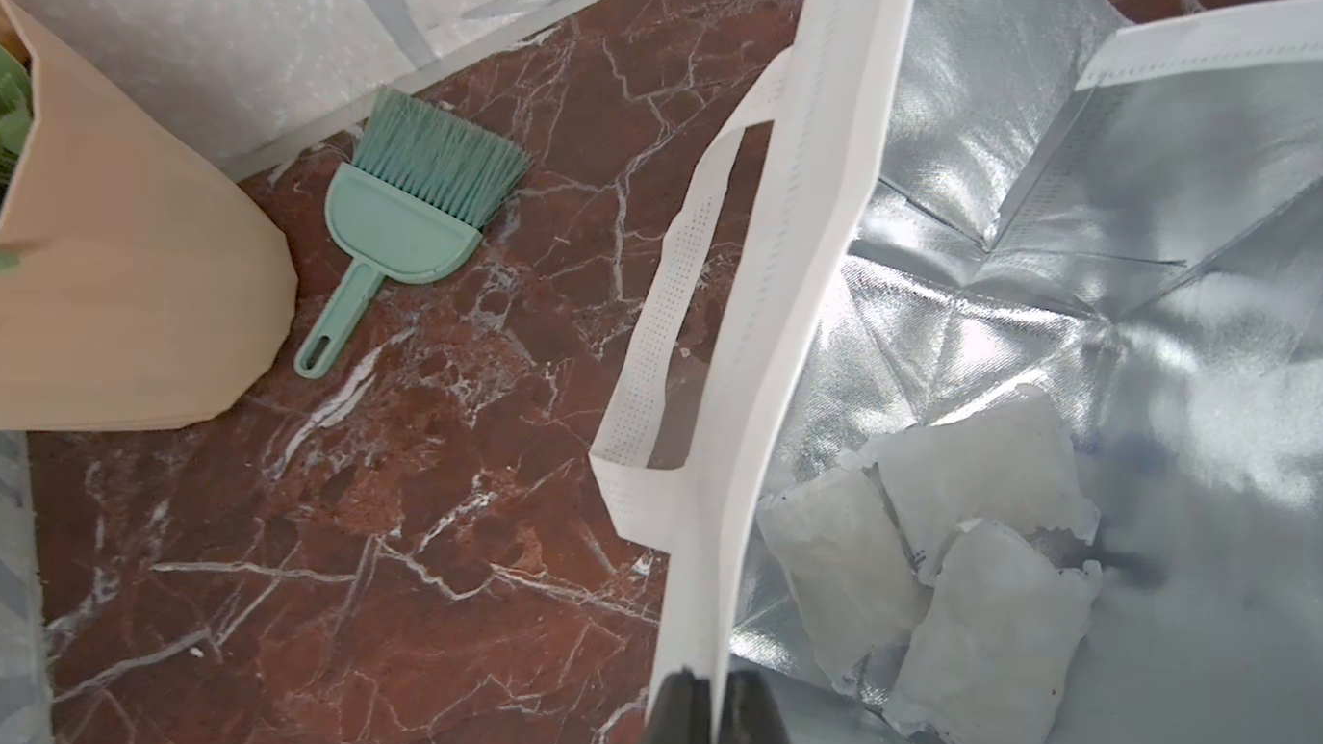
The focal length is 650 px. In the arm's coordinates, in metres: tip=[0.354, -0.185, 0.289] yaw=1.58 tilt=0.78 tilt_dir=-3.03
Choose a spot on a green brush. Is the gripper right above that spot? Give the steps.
Green brush: pixel (425, 183)
Going straight down, the gripper lands at: (766, 599)
Offset right in the picture ≈ -0.230 m
Offset up in the picture ≈ 0.251 m
Picture right, in the arm's axes = (cos(yaw), sin(yaw)) = (cos(1.58), sin(1.58)) = (-0.009, 1.000)
Picture up, in the arm's axes = (-sin(yaw), cos(yaw)) = (-1.000, -0.009)
Move = offset right * picture right + offset up * picture up = -0.230 * (-0.009, 1.000) + 0.251 * (-1.000, -0.009) = (-0.249, -0.232) m
Goal = tip + move = (0.354, -0.185) + (-0.249, -0.232) = (0.105, -0.417) m
Length of the move = sqrt((-0.249)^2 + (-0.232)^2) = 0.340 m
Lined up (within 0.02 m)? 0.340 >= 0.02, so no
